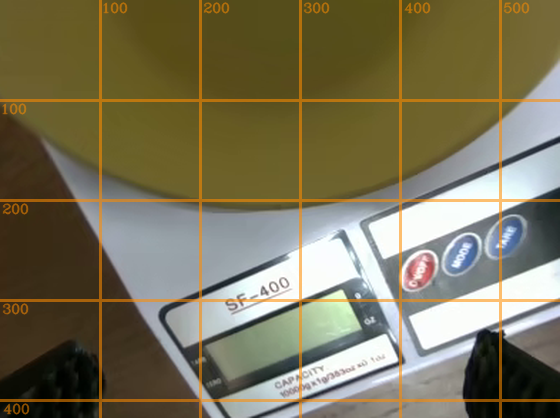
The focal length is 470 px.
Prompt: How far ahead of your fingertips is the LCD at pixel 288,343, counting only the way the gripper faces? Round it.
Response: 5 centimetres

